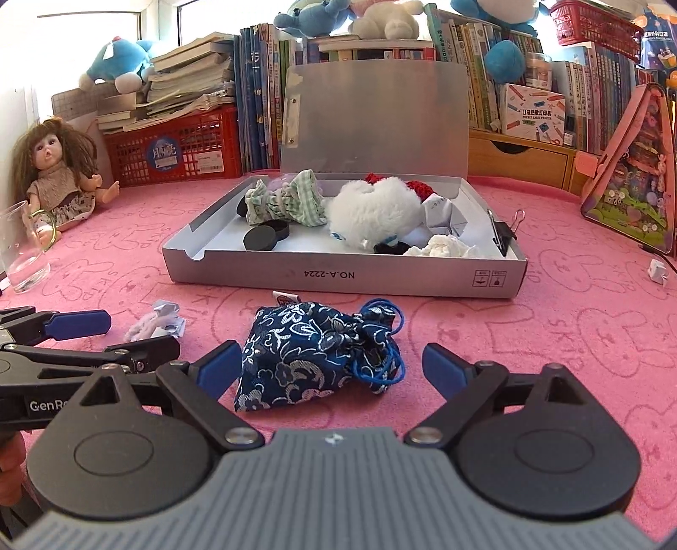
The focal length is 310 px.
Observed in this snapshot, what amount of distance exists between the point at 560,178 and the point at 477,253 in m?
0.387

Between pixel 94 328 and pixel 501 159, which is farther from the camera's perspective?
pixel 501 159

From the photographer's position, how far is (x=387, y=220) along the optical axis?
269 millimetres

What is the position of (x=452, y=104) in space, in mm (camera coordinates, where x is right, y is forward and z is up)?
(190, 434, 266)

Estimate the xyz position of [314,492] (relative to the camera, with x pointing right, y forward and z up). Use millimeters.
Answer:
(-3, 41, -36)

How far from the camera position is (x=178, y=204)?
0.453 m

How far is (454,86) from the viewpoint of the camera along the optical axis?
42.4 cm

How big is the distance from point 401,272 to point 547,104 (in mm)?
465

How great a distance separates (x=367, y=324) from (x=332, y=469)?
113 millimetres

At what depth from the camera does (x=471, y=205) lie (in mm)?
347

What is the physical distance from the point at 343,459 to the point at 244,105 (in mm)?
592

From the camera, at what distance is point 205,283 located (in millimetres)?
253

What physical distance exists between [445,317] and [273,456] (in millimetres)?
187

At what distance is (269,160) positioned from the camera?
564mm

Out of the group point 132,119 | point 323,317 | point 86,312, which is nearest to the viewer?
point 323,317

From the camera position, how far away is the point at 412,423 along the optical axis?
14.5 cm

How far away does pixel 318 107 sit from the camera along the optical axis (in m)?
0.491

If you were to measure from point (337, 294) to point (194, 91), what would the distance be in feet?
1.573

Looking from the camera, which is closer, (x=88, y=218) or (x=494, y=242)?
(x=494, y=242)

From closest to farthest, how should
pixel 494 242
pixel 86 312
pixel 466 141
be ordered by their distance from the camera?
1. pixel 86 312
2. pixel 494 242
3. pixel 466 141

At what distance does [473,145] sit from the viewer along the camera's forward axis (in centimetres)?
47.0

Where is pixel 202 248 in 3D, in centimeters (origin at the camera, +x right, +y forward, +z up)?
(-13.6, 30.4, 2.1)
